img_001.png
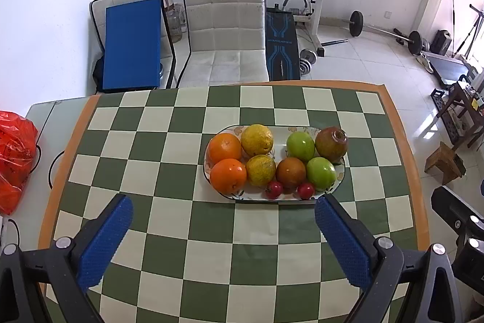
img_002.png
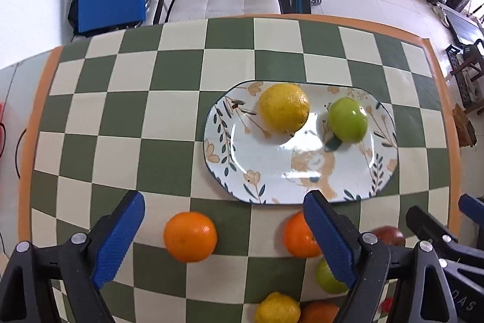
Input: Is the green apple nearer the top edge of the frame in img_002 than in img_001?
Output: yes
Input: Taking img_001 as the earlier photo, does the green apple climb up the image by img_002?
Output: yes
